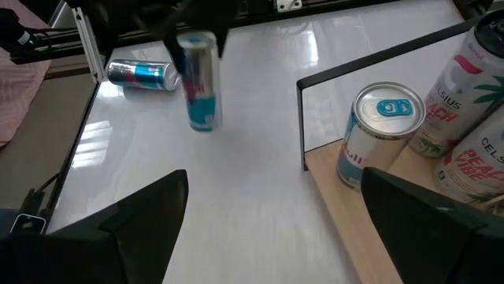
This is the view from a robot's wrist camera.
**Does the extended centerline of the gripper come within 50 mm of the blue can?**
no

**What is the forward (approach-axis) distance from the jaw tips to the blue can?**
It's 86 mm.

